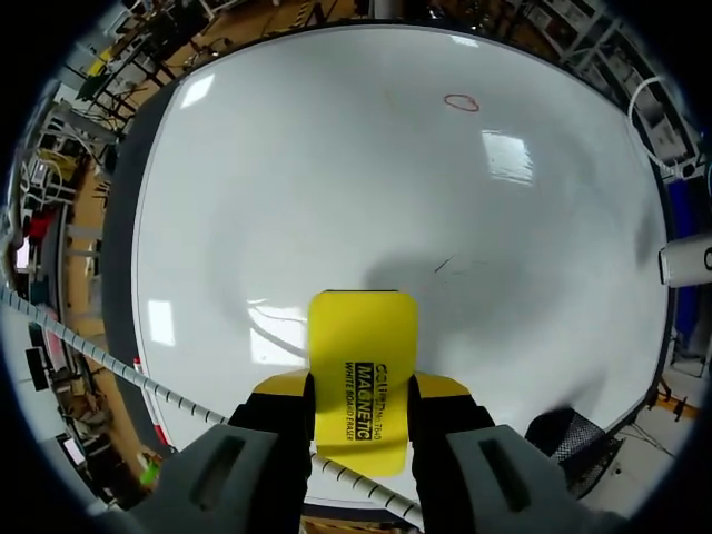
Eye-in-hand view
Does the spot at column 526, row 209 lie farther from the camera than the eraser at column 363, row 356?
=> yes
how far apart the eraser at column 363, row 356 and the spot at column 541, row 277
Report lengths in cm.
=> approx. 17 centimeters
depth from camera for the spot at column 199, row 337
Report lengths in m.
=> approx. 0.18 meters
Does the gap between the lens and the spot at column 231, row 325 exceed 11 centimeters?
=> yes
